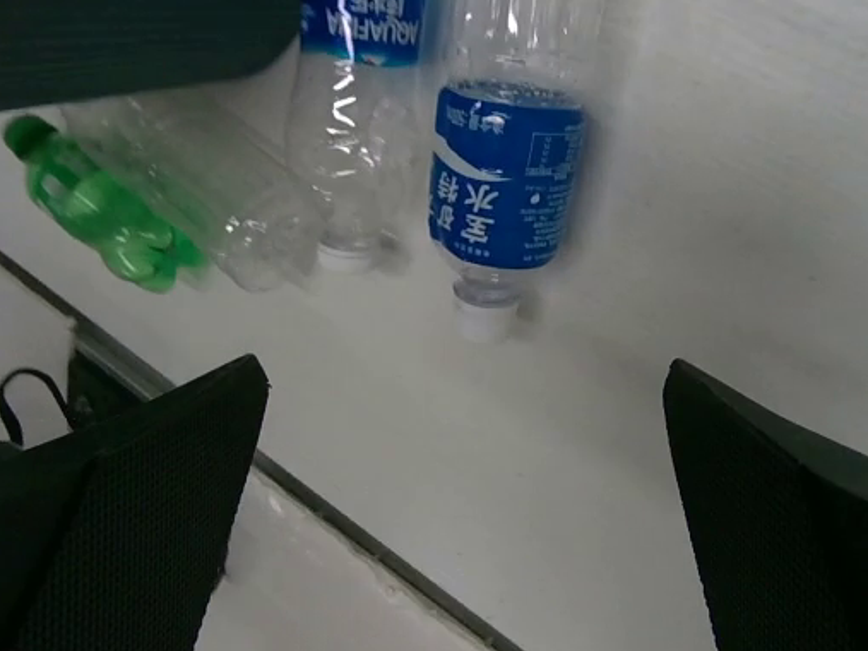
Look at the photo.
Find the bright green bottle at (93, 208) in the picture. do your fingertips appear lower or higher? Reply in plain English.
In the picture, the fingertips appear lower than the bright green bottle at (93, 208).

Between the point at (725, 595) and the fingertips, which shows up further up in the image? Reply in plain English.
The fingertips are further up in the image.

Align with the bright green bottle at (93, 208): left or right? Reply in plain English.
I'd say left.

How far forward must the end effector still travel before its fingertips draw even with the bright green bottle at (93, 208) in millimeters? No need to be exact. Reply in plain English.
The bright green bottle at (93, 208): 215mm.

